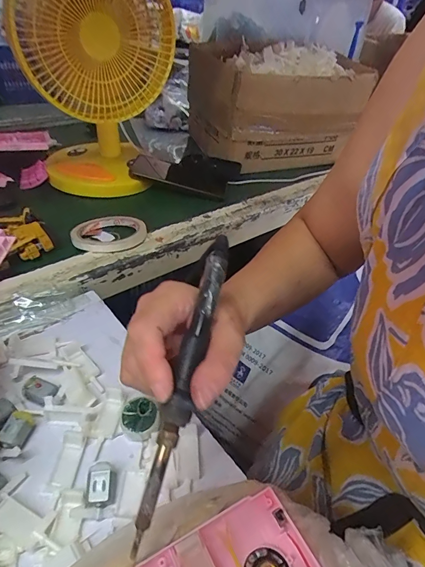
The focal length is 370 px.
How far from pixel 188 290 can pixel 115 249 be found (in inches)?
9.85

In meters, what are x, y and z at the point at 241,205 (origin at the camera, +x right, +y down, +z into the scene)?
(0.048, -0.127, 0.607)

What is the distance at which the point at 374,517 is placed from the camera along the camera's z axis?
30.0 cm

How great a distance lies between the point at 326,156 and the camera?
2.580 feet

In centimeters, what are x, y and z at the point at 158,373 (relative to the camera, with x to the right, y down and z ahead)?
(-3.1, 5.2, 21.4)

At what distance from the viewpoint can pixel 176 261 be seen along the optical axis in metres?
0.528

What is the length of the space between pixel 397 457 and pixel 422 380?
133 mm

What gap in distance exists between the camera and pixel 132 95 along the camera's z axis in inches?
22.42

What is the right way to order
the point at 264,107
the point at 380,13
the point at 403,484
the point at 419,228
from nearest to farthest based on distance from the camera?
the point at 419,228
the point at 403,484
the point at 264,107
the point at 380,13

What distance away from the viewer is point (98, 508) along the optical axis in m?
0.264

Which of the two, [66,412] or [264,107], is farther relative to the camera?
[264,107]

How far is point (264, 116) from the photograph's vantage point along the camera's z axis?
0.663 metres

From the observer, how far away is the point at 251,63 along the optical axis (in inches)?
27.68

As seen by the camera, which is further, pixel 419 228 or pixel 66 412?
pixel 66 412

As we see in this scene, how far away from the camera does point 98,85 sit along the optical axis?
1.759 feet

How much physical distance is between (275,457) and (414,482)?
0.493 feet

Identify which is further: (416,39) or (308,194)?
(308,194)

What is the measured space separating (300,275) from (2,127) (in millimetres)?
723

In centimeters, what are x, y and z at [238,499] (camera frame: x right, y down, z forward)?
(1.7, 13.9, 23.9)

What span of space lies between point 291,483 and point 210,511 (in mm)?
156

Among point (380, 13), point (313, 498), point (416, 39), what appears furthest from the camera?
point (380, 13)

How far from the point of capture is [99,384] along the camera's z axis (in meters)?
0.340

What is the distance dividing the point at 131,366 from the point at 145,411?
0.097m
